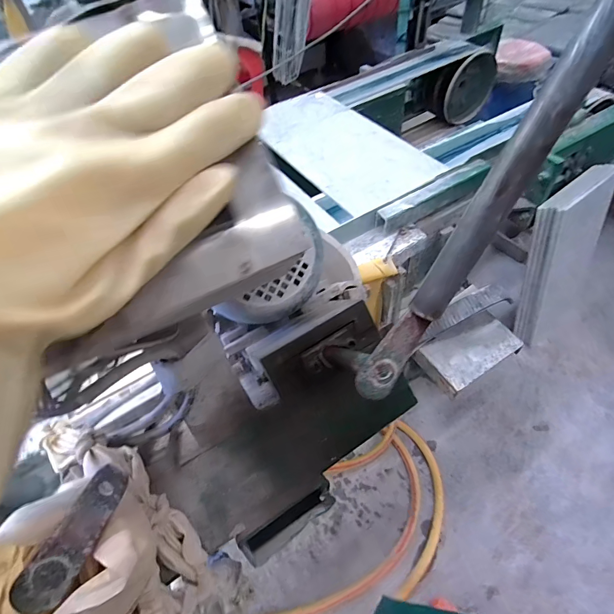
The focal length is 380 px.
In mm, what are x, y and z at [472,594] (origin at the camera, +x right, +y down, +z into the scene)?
(456, 796, 1043)

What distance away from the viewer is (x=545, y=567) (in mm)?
1096

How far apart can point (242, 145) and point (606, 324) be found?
2017mm

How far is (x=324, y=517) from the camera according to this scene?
1.210 meters

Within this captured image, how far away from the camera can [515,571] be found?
42.88 inches

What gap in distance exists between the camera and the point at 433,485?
1.237 m

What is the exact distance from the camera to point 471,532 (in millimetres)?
1150

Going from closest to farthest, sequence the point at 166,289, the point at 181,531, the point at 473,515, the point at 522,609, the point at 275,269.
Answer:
1. the point at 166,289
2. the point at 181,531
3. the point at 275,269
4. the point at 522,609
5. the point at 473,515

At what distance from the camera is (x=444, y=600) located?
3.407 feet

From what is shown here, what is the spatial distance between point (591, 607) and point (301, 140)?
1.523 m

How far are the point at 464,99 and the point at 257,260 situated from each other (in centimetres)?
177.9

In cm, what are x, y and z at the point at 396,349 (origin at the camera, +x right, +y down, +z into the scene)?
(6.7, 3.1, 28.0)

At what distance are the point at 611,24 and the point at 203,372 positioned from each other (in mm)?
357

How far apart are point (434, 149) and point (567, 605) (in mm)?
1318

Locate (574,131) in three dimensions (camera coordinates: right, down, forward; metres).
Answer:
(0.798, -0.523, 1.124)

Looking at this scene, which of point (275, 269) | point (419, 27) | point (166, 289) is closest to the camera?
point (166, 289)

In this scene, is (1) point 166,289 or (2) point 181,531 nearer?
(1) point 166,289

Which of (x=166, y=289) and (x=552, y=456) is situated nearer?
(x=166, y=289)

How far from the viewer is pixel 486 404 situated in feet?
4.636

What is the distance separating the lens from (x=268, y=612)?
1056 mm

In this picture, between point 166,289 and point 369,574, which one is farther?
point 369,574

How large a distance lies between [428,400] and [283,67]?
1.398 meters

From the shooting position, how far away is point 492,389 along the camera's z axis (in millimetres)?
1451
